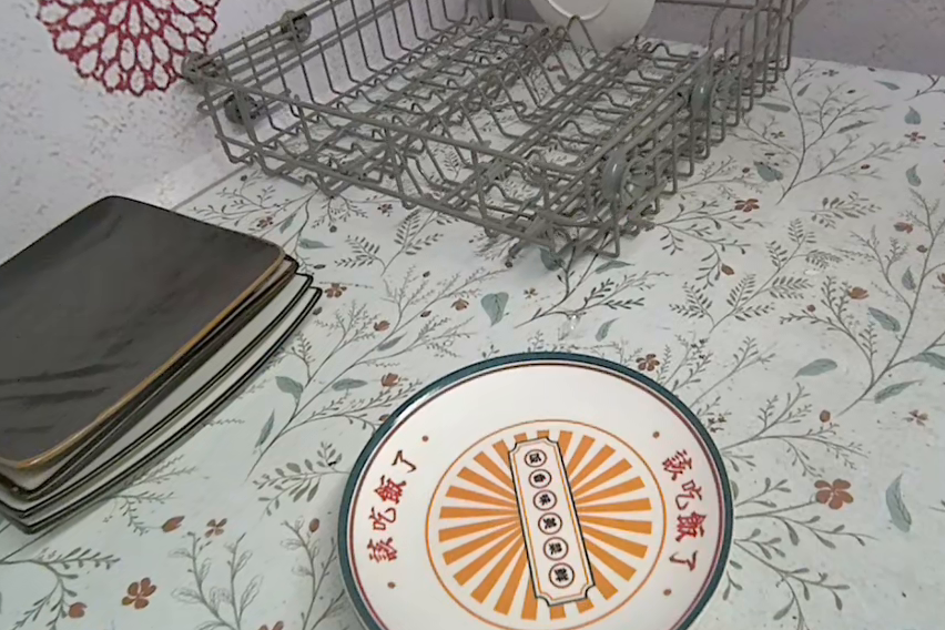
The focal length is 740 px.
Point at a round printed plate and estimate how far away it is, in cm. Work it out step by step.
Location: (538, 510)
Endpoints: (366, 624), (707, 436)
Size in pixels = √((707 - 366)² + (624 - 436)²) = 389 px
Actual size ≈ 17.8 cm
Depth = focal length · actual size / size in pixels = 740 · 17.8 / 389 = 33.9 cm
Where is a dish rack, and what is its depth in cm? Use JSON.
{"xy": [405, 90], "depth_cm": 79.2}
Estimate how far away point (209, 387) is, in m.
0.456
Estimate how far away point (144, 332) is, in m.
0.462
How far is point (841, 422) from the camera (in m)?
0.400
